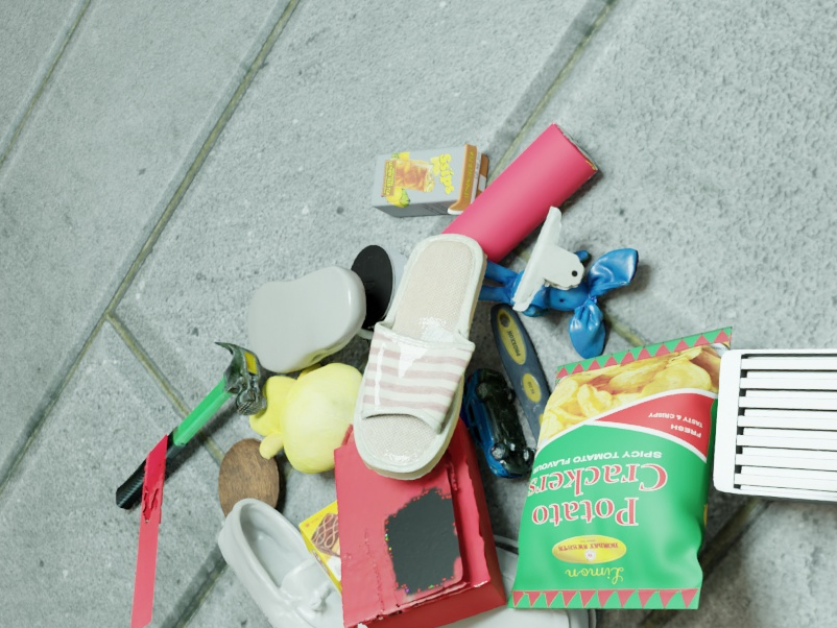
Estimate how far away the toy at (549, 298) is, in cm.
96.7
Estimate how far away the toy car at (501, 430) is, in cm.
98.8
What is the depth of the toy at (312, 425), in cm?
111.3
